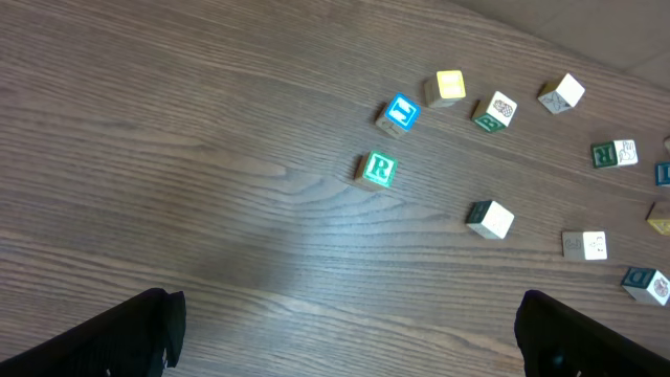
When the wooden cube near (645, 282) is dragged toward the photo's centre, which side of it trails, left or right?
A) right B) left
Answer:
A)
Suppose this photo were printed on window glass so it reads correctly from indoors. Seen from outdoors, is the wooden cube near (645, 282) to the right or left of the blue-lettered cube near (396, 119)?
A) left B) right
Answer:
A)
